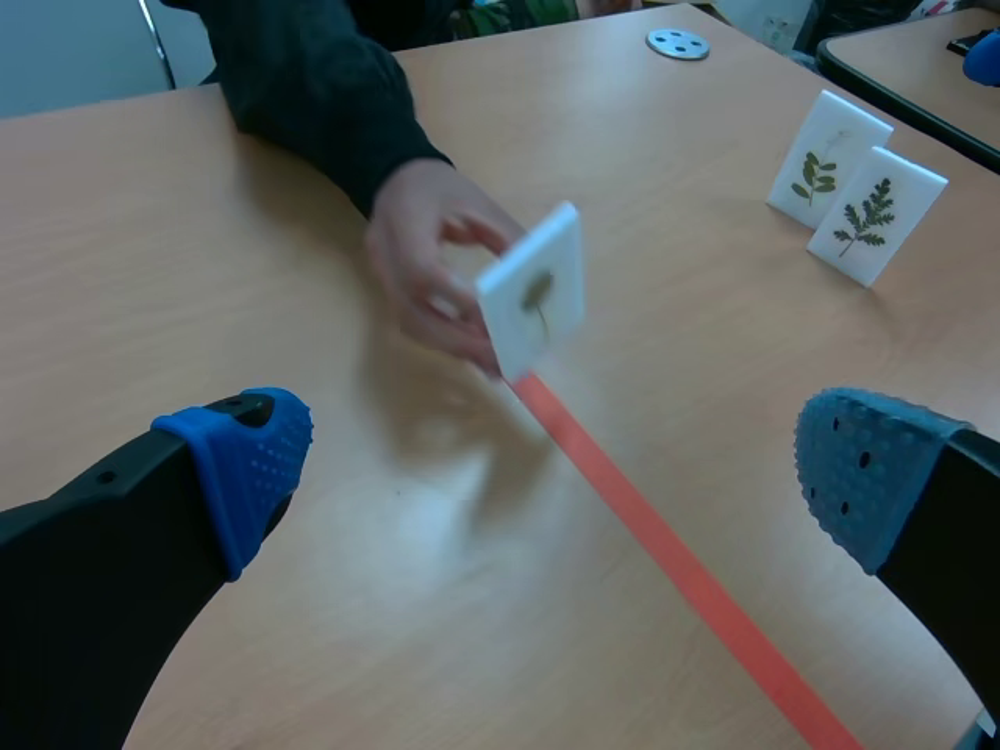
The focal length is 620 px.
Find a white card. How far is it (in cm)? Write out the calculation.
Position in the image: (891, 194)
Opposite edges: (837, 268), (911, 163)
Size in pixels = sqrt((911 - 837)^2 + (268 - 163)^2) = 128 px
Actual size ≈ 8.6 cm
Distance from the camera = focal length * actual size / size in pixels = 620 * 8.6 / 128 = 41.7 cm
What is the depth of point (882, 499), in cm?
8.8
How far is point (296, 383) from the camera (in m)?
0.34
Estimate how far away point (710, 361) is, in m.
0.39
